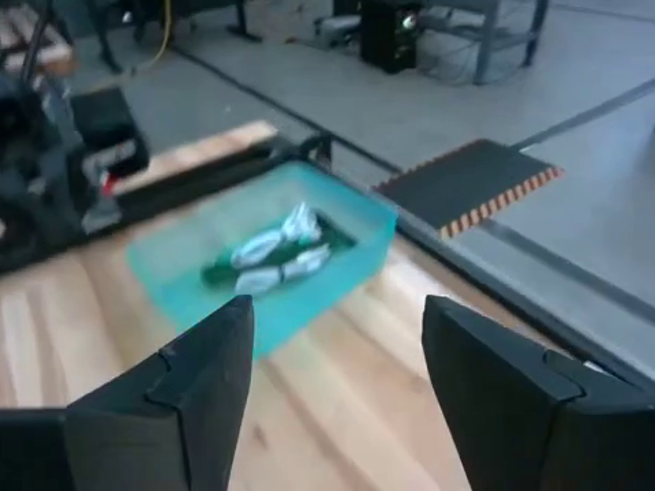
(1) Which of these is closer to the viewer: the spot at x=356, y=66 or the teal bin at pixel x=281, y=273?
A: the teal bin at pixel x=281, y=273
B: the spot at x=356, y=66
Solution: A
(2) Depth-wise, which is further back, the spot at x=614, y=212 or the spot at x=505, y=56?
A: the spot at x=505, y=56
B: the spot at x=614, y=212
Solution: A
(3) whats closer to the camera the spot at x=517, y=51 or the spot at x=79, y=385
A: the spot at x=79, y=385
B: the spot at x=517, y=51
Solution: A
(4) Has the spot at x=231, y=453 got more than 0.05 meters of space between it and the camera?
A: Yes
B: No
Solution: A
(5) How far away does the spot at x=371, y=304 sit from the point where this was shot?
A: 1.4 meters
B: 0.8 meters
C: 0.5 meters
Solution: C
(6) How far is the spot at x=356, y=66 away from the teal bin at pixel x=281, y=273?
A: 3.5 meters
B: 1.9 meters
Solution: A
